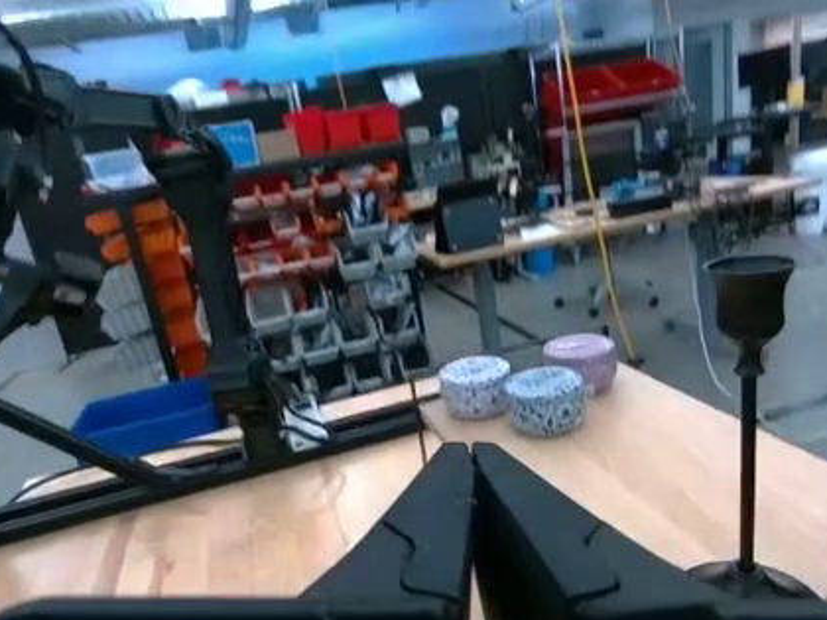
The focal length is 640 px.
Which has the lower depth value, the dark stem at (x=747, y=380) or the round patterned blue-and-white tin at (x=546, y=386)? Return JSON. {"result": "dark stem"}
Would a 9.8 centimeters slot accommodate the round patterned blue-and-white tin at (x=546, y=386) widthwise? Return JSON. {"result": true}
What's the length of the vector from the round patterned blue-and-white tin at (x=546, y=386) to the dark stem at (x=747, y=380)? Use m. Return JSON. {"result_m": 0.238}
